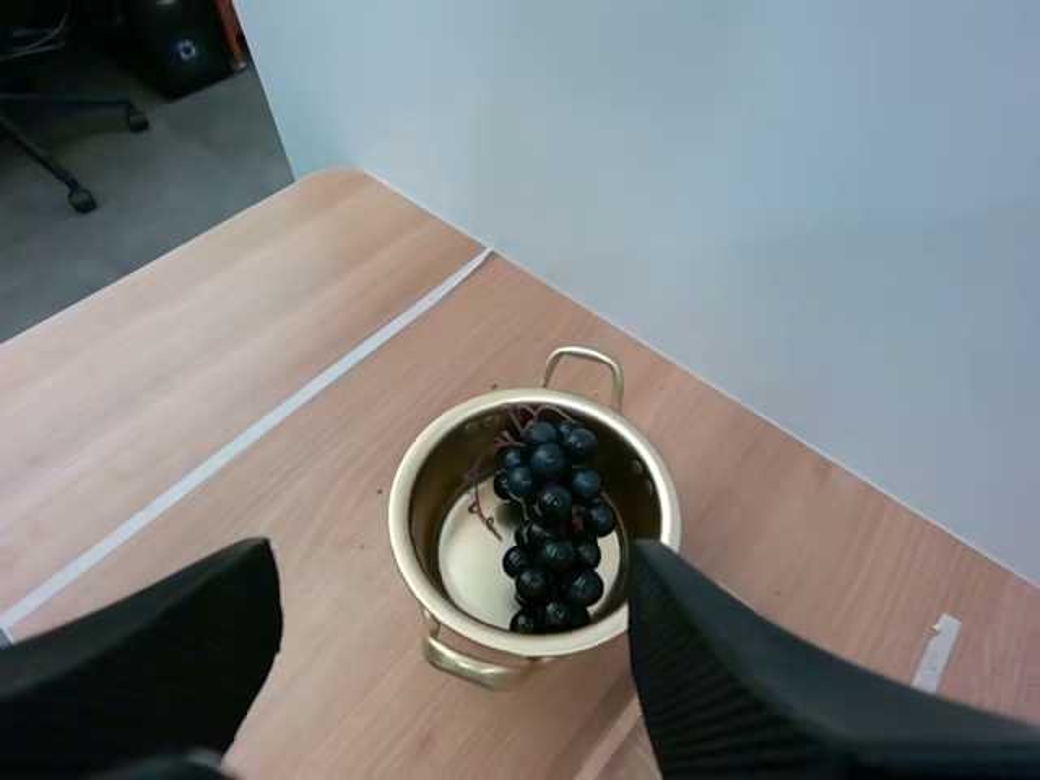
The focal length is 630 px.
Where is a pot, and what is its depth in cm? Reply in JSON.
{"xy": [446, 551], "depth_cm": 41.1}
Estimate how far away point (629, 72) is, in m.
0.375
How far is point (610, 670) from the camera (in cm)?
37.4
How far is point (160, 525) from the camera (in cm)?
41.8
